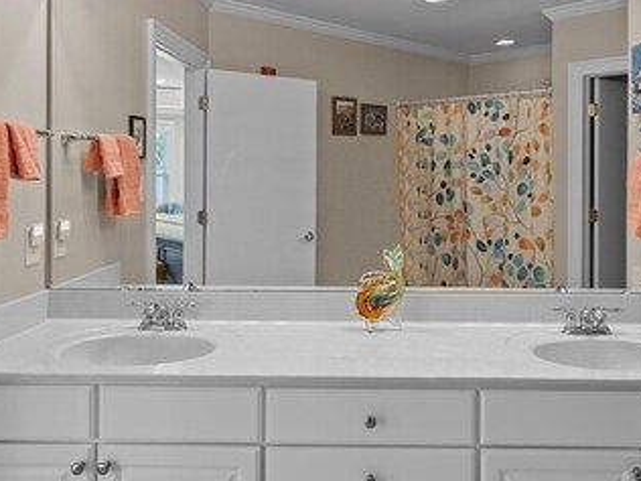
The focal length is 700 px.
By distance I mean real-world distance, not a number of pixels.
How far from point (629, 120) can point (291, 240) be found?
1.15m

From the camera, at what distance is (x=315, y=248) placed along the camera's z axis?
7.48ft

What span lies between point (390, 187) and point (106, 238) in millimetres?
927

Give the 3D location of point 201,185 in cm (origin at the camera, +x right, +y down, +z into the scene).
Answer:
(-38, -18, 230)

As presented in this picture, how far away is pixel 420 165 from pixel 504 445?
0.90m

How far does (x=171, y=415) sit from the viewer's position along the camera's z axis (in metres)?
1.73

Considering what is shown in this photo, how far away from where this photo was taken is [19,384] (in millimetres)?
1754

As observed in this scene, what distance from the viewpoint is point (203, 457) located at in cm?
173

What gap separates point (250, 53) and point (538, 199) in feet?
3.40

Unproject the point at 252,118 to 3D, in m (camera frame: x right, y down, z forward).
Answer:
(-0.22, -0.40, 2.26)

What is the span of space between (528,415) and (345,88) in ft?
3.75

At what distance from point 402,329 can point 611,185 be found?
81cm

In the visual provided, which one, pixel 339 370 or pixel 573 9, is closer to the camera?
pixel 339 370

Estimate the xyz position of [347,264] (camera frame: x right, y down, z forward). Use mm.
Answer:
(93, 74, 2267)

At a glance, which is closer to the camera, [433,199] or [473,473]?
[473,473]

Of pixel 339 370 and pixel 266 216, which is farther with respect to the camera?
pixel 266 216

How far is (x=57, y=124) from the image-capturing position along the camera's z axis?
7.40 feet

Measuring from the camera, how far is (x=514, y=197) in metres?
2.18

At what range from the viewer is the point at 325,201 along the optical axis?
2.27 meters

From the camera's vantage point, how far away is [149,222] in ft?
7.66

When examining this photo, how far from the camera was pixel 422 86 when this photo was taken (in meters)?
2.18
